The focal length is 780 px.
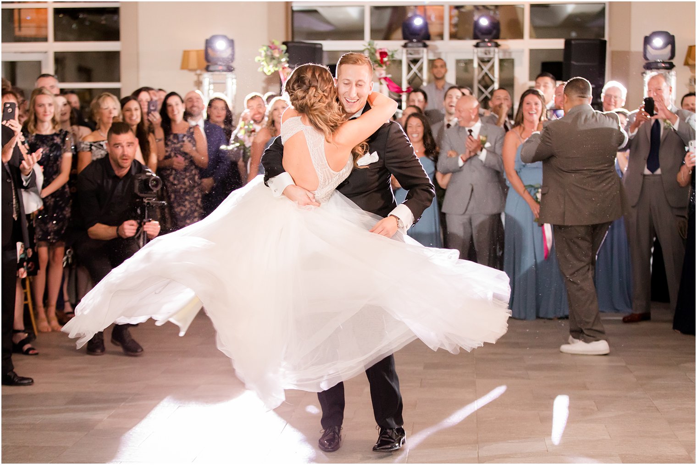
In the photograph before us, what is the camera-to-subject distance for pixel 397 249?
2902 millimetres

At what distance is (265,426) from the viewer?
11.2 feet

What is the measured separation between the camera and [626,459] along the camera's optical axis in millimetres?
2975

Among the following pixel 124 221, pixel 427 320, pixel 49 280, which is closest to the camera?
pixel 427 320

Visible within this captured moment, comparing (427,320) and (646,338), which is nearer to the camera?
(427,320)

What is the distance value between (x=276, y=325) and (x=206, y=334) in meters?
2.83

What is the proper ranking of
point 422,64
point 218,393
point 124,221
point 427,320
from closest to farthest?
1. point 427,320
2. point 218,393
3. point 124,221
4. point 422,64

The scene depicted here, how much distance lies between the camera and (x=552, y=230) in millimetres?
5215

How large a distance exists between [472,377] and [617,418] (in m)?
0.90

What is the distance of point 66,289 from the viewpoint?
588 cm

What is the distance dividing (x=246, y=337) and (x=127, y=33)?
9009 mm

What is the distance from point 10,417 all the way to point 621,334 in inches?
151

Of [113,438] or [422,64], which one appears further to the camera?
[422,64]

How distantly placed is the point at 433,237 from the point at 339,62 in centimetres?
342

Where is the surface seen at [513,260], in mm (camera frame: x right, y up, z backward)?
(1251, -216, -5938)

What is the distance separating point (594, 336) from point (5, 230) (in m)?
3.39

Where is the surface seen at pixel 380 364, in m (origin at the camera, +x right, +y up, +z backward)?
(0.12, -0.51, -3.02)

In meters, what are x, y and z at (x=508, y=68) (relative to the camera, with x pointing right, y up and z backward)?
(2.19, 2.24, -10.68)

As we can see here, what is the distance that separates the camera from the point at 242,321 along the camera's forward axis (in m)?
2.71

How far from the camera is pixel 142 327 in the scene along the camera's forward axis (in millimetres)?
5738

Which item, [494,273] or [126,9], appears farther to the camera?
[126,9]

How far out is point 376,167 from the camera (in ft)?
9.93

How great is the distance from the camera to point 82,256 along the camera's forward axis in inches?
193
